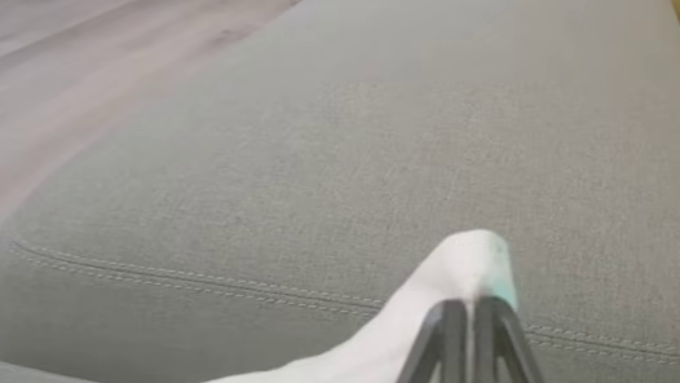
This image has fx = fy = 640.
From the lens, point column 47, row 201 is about 19.0 inches away.
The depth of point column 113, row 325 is 16.8 inches.
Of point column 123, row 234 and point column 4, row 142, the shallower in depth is point column 123, row 234.
